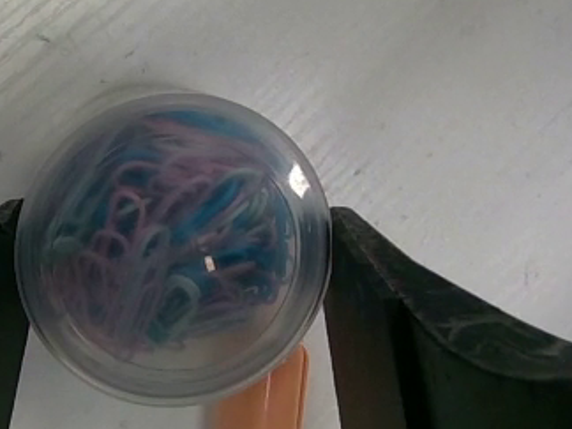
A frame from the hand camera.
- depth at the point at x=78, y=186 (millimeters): 131
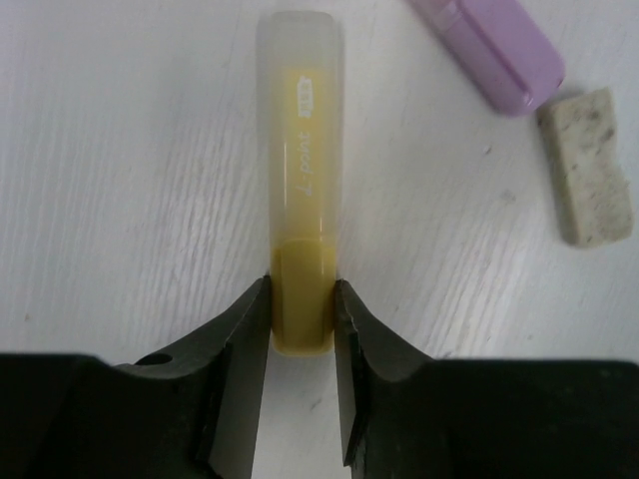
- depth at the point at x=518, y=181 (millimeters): 147
